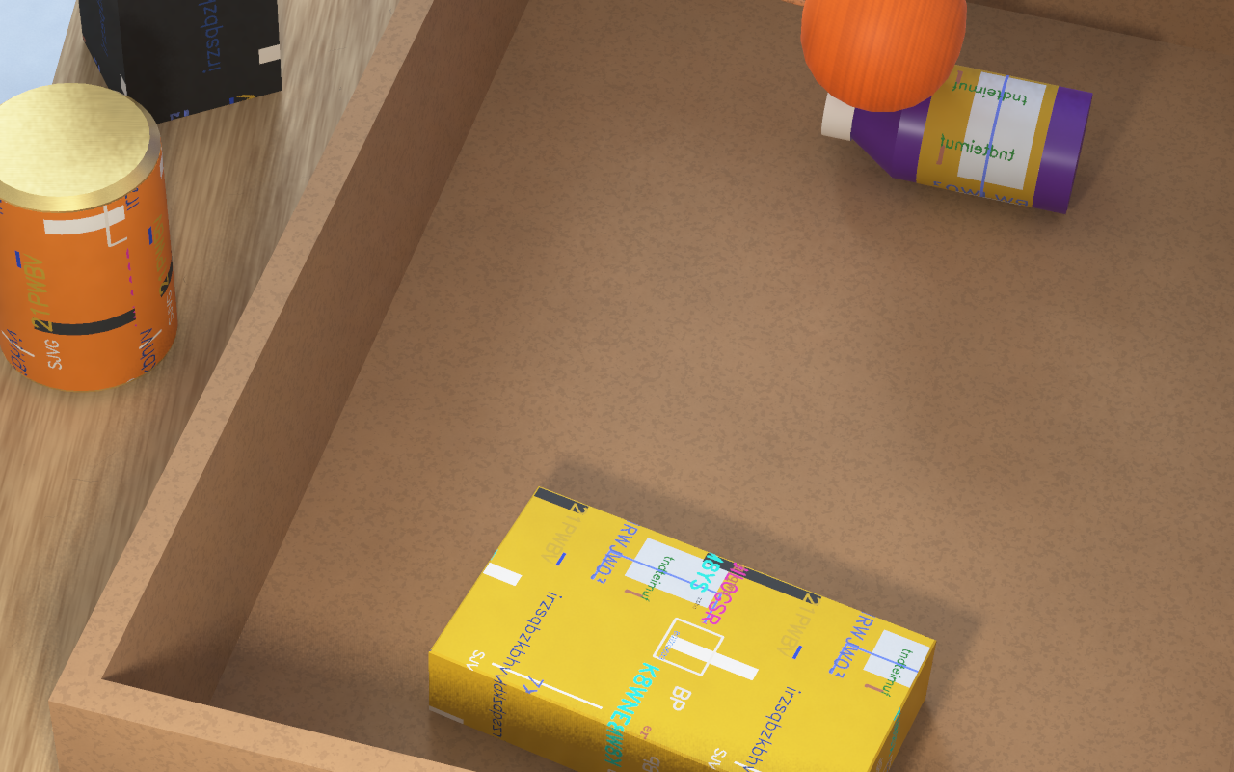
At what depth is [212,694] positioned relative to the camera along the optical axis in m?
1.120

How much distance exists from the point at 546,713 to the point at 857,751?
0.373 feet

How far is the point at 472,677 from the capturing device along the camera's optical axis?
1.092m

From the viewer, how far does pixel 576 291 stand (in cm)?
127.4

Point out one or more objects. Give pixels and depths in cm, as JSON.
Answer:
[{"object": "box", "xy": [668, 657], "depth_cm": 109.6}]

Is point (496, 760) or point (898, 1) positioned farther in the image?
point (898, 1)

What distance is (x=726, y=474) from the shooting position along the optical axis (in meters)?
1.207

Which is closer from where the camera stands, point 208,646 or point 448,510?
point 208,646

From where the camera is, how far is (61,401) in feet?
4.010

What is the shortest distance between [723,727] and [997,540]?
0.171 metres

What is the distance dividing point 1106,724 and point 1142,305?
0.227 meters

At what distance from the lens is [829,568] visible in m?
1.175

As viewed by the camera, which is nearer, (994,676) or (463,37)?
(994,676)

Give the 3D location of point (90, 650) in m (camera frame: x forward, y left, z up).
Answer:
(0.986, 0.174, -0.087)

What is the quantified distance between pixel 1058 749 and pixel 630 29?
0.437m

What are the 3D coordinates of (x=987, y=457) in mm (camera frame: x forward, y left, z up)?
(1219, -151, -29)

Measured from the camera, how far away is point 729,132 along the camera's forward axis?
1347 mm

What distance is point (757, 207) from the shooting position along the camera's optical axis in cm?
131.4
